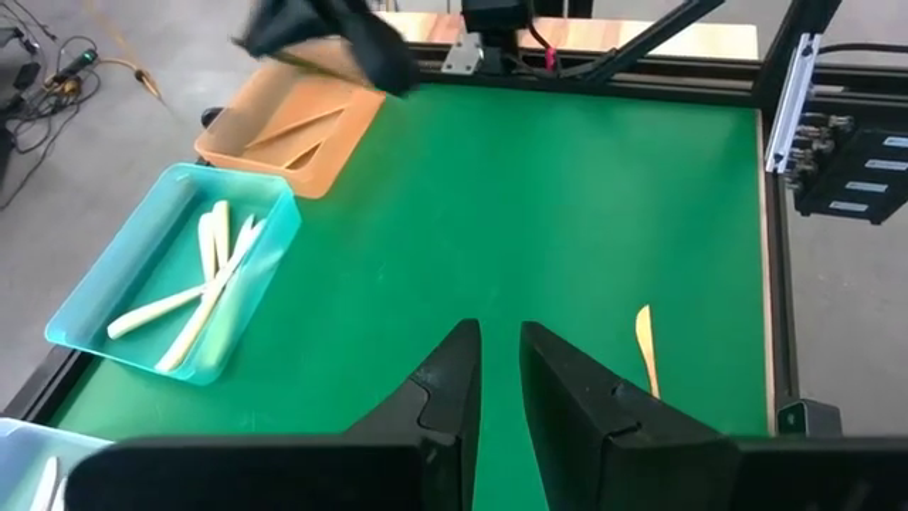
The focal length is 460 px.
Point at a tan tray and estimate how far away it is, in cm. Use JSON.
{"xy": [291, 125], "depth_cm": 69.3}
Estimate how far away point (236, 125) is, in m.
0.661
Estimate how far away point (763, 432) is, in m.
0.396
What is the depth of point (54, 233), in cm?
187.0
